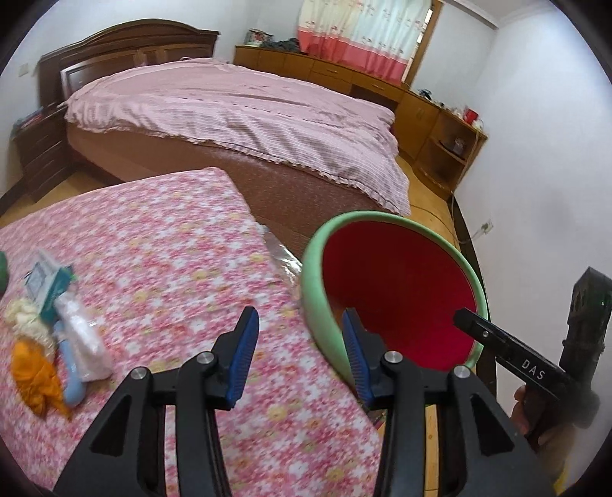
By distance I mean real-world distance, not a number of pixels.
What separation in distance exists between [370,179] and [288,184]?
224mm

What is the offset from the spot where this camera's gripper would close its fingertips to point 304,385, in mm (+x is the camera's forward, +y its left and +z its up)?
(28, -1, -66)

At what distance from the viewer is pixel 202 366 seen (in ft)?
0.232

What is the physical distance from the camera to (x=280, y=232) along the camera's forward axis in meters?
0.715

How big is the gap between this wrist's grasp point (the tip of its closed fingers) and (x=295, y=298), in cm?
8.9

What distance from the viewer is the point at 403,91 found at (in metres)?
2.048

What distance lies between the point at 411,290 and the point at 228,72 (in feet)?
6.912

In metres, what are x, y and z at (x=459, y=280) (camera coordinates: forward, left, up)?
(0.282, -0.222, -0.040)

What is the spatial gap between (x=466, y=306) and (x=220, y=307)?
0.994ft

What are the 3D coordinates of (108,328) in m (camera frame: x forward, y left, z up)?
(0.140, 0.164, -0.064)

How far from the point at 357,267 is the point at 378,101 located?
8.931 ft

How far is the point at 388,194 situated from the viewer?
60.4cm

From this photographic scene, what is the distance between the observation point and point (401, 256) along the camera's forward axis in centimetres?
34.2

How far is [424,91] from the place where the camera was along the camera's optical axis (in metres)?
2.080

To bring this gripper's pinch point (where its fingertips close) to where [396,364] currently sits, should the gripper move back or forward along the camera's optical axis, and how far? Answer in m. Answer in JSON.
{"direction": "back", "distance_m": 0.057}

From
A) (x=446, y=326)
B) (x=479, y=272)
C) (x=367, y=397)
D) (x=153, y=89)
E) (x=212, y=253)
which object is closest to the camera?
(x=367, y=397)

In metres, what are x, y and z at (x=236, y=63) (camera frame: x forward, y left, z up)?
(2.340, 0.920, 2.593)

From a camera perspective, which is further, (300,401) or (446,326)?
(446,326)

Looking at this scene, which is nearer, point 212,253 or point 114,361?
point 114,361

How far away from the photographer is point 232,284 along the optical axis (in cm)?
20.4

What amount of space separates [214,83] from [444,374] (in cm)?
163.8

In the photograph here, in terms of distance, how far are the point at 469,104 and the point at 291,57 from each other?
7.211 ft

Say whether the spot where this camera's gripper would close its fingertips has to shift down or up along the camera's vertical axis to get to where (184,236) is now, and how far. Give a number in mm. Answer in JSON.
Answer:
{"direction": "up", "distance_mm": 52}

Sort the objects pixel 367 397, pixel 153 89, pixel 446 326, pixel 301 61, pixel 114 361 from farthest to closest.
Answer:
pixel 301 61, pixel 153 89, pixel 446 326, pixel 114 361, pixel 367 397

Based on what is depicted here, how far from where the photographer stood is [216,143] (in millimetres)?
621

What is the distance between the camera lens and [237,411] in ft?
0.443

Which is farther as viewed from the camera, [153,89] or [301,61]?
[301,61]
